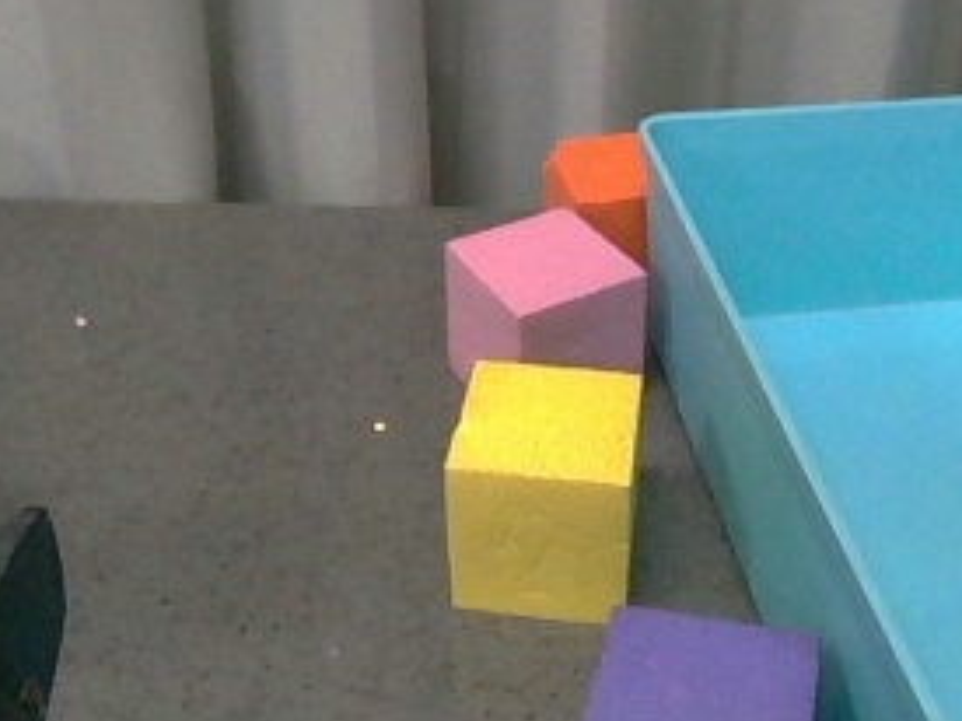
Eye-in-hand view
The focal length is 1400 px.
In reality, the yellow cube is 2.4 inches wide.
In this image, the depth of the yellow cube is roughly 17.2 inches.
